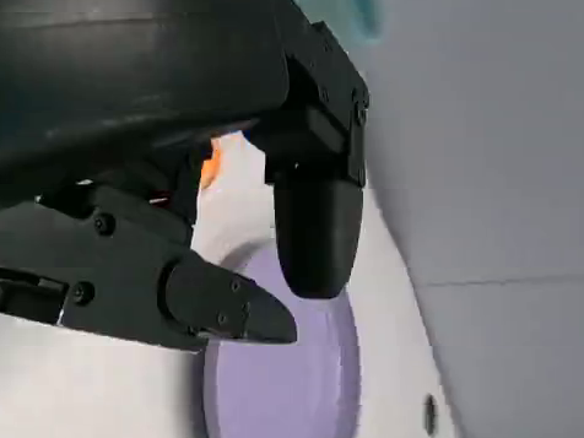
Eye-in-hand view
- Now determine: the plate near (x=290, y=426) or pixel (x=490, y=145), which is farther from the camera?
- Pixel (x=490, y=145)
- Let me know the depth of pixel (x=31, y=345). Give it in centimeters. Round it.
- ~20 centimeters
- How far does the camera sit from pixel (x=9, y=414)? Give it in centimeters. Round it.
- ~19 centimeters
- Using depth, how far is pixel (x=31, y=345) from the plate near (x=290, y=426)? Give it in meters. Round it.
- ~0.20 meters
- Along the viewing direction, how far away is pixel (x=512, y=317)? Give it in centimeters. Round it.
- ~59 centimeters
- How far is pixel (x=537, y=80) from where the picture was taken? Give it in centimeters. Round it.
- ~47 centimeters
